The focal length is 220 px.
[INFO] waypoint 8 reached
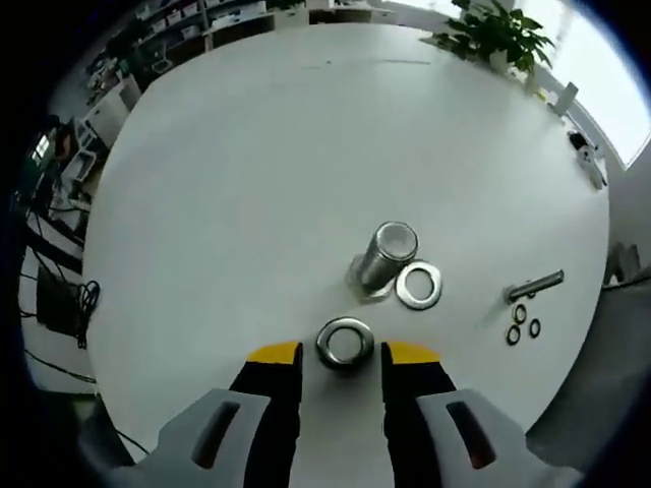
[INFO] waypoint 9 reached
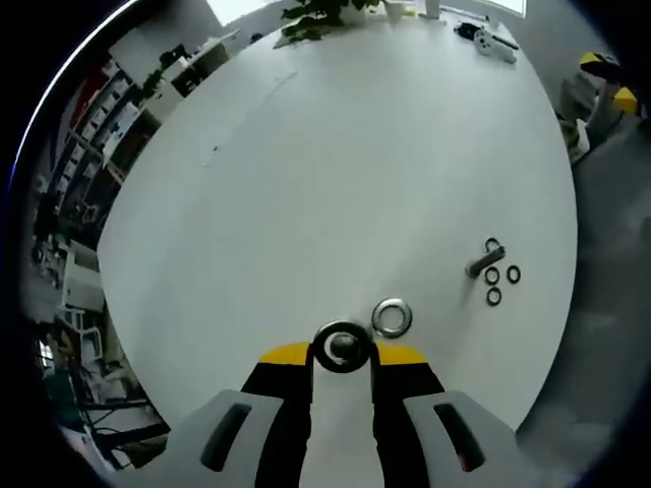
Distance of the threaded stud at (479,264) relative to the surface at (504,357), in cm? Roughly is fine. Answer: 10
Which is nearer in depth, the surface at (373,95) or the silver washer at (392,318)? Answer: silver washer at (392,318)
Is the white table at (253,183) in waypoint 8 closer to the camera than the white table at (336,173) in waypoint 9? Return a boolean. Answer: true
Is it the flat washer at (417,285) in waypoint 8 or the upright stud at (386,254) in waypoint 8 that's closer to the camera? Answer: upright stud
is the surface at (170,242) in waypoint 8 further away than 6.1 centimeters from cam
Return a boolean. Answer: true
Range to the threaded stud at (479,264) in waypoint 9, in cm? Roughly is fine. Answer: 16
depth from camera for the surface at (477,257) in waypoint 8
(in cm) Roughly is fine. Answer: 15
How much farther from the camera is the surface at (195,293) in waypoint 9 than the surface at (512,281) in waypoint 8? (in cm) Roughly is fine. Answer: 10
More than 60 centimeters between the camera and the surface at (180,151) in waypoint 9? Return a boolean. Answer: false
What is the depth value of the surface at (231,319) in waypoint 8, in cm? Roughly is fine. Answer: 13
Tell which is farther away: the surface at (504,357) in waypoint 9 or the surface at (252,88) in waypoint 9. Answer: surface at (252,88) in waypoint 9
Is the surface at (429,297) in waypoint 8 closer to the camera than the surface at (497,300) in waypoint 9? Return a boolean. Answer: true
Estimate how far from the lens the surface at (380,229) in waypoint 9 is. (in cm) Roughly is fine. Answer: 21
